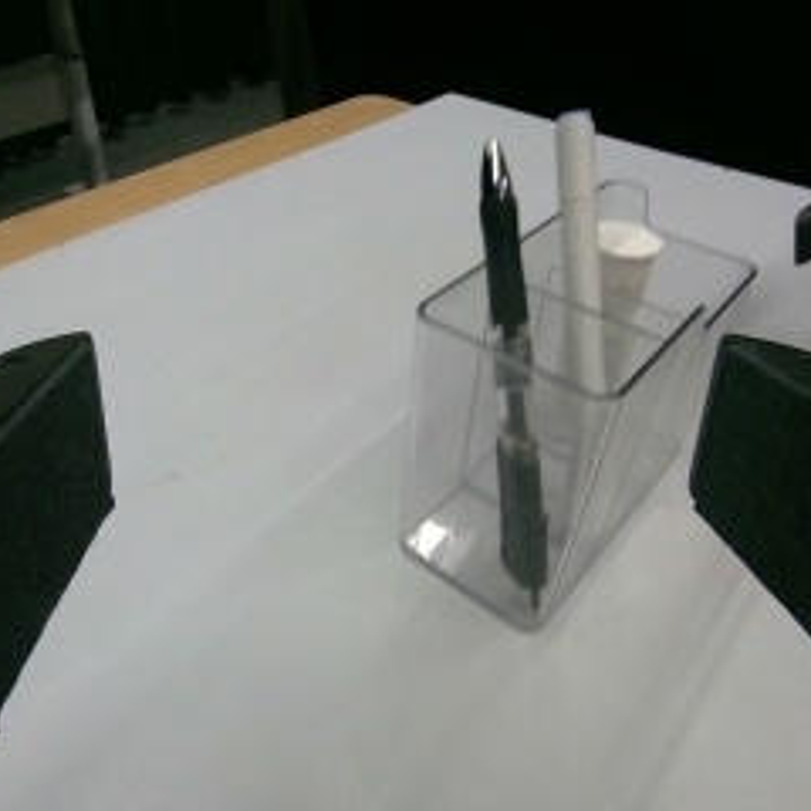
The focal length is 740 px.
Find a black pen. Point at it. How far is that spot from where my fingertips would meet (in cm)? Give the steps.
Where the fingertips would meet: pixel (380, 374), depth: about 10.8 cm
Black pen: pixel (518, 471), depth: about 20.5 cm
Forward = object depth - fingertip depth = 20.5 - 10.8 = 9.7 cm
Right of the fingertips: about 4.3 cm
Down from the fingertips: about 2.3 cm
Distance = sqrt(forward^2 + right^2 + down^2) = sqrt(9.7^2 + 4.3^2 + 2.3^2) = 10.9 cm
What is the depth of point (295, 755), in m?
0.212
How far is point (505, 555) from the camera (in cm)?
22.9
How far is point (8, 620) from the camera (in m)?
0.077
